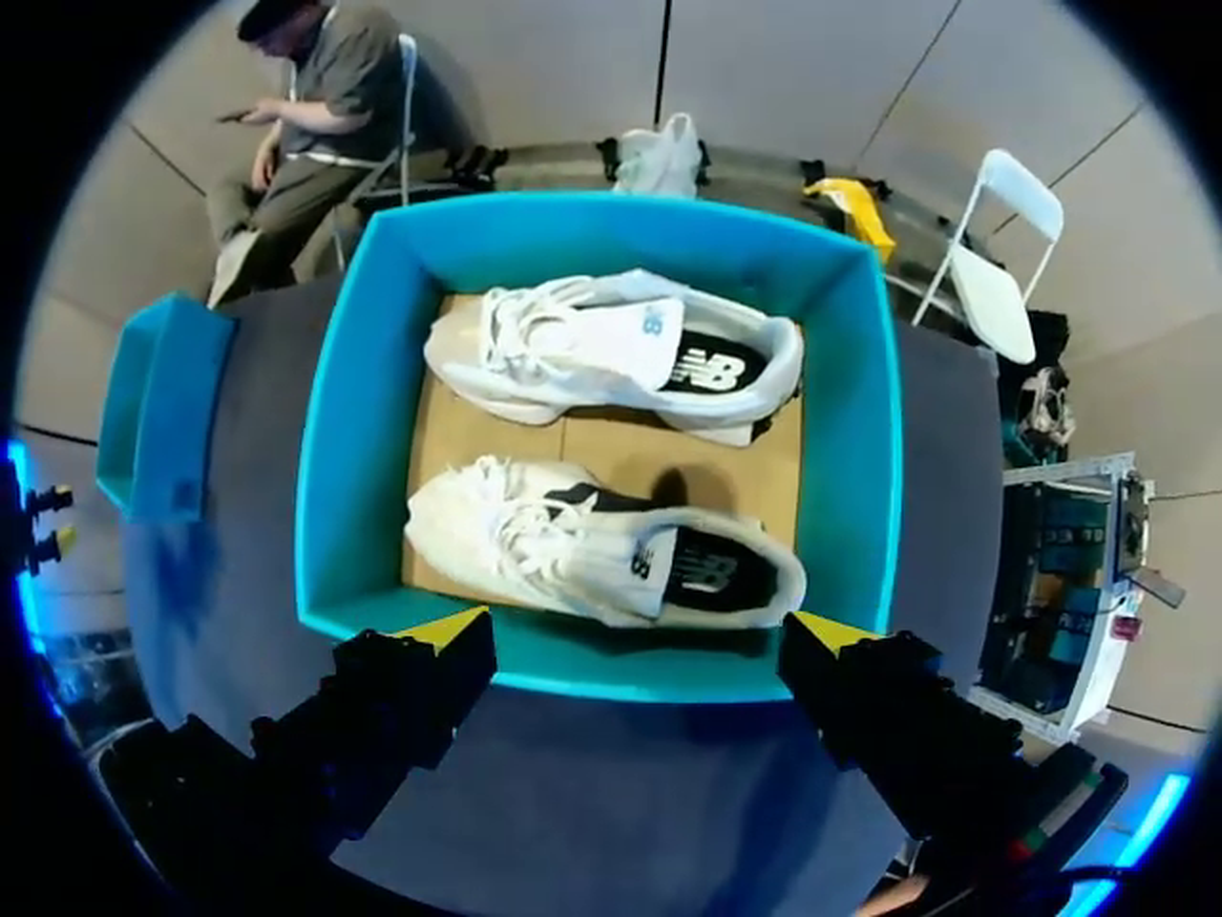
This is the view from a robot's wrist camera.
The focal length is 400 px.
1. Of the two ends of the x-interval covering the black insole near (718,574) and the shoe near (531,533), which, left or right, is set by the black insole?
right
2. If the image were rotated 90 degrees counterclockwise, would the black insole be above or below the shoe?
above
3. The box near (426,253) would end up on which side, left or right, if the picture were turned through 360°?
left
